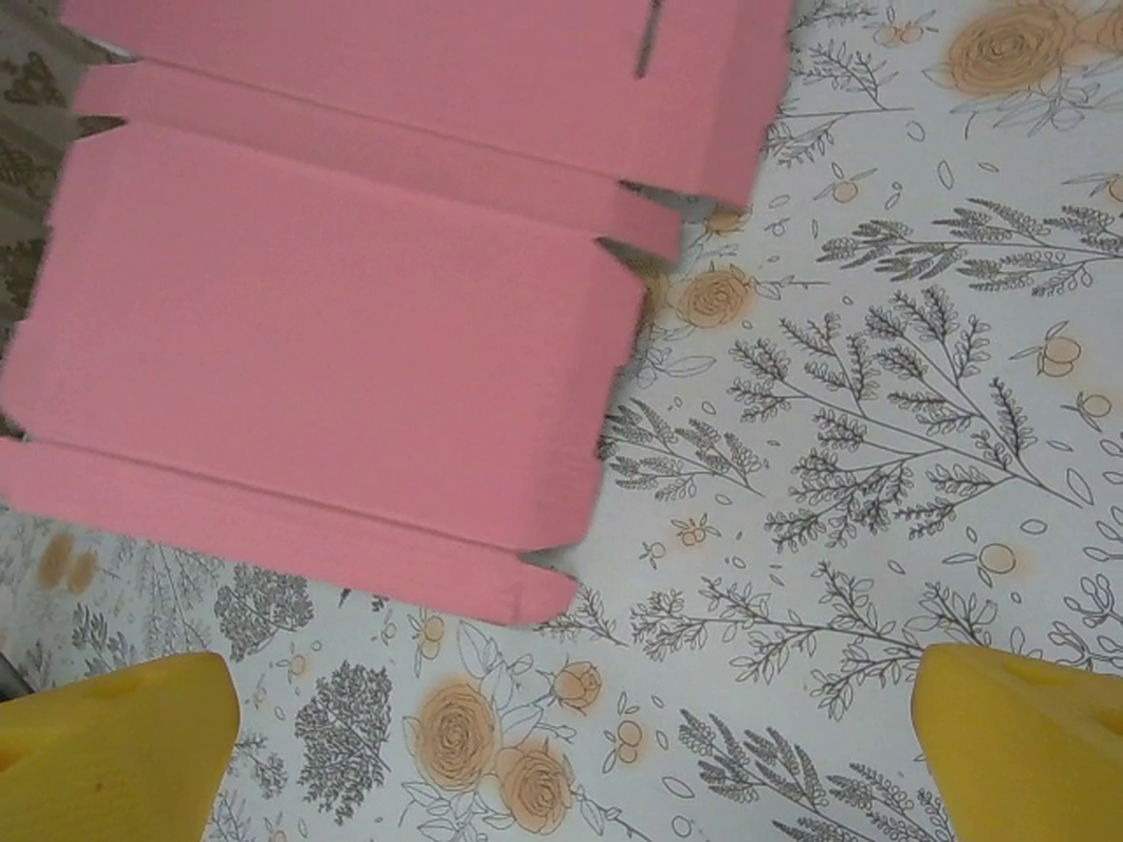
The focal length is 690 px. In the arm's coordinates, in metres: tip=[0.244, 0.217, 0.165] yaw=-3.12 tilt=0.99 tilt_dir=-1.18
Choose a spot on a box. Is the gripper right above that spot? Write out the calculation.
Box: at (334, 299)
Where the gripper would land: (808, 715)
Offset right in the picture ≈ -0.136 m
Offset up in the picture ≈ 0.151 m
Picture right, in the arm's axes = (cos(yaw), sin(yaw)) = (cos(-3.12), sin(-3.12)) = (-1.000, -0.022)
Picture up, in the arm's axes = (-sin(yaw), cos(yaw)) = (0.022, -1.000)
Move = offset right × picture right + offset up × picture up = -0.136 × (-1.000, -0.022) + 0.151 × (0.022, -1.000) = (0.139, -0.148) m
Target = tip + move = (0.244, 0.217) + (0.139, -0.148) = (0.383, 0.069) m
Length of the move = √(0.139² + (-0.148)²) = 0.203 m
Lined up (within 0.02 m)? 0.203 ≥ 0.02, so no
